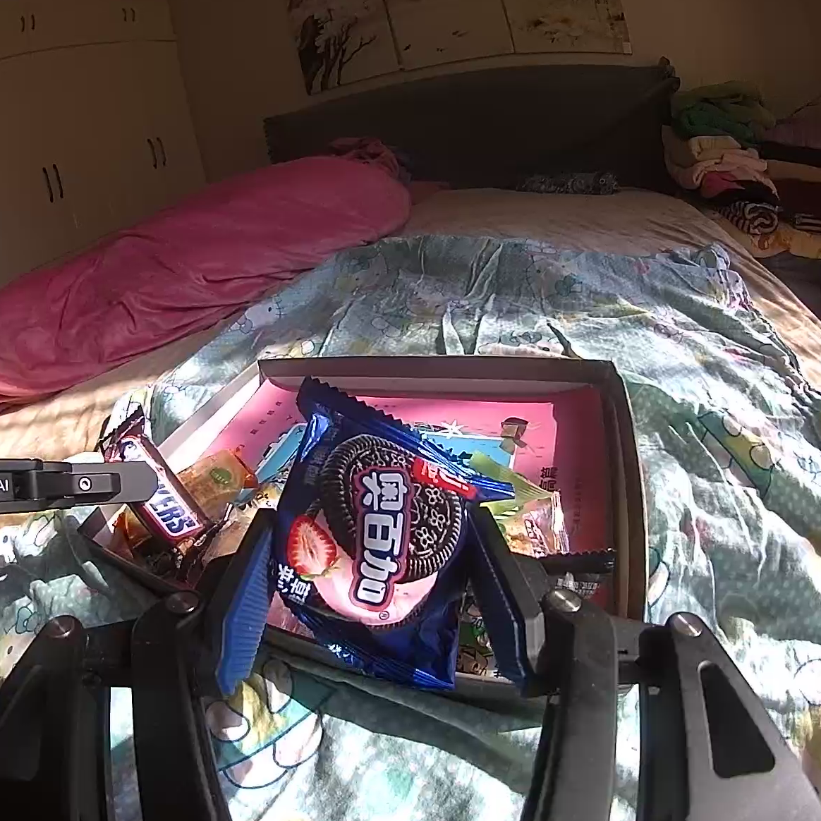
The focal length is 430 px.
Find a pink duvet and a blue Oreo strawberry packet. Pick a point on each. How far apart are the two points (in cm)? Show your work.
Pink duvet: at (170, 276), depth ~ 64.6 cm
Blue Oreo strawberry packet: at (374, 505), depth ~ 10.6 cm
Difference across the image ~ 42.0 cm
Depth difference = 64.6 - 10.6 = 54.0 cm
Total distance = sqrt(difference across the image**2 + depth difference**2) = sqrt(42.0**2 + 54.0**2) = 68.4 cm
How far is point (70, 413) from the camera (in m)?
0.470
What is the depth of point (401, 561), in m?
0.101
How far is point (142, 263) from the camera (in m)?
0.644
